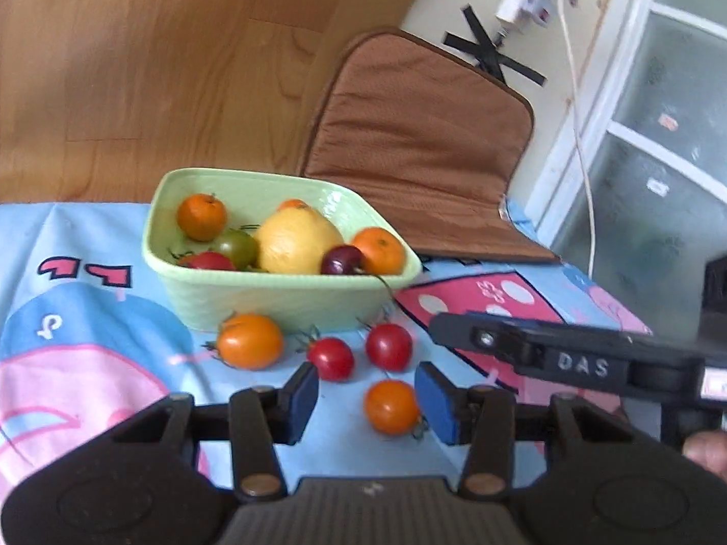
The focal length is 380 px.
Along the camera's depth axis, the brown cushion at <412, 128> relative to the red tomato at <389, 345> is farther.
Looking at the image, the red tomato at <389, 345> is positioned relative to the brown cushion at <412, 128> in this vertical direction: down.
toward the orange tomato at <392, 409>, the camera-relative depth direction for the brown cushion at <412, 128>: closer
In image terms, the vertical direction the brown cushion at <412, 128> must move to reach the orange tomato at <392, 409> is down.
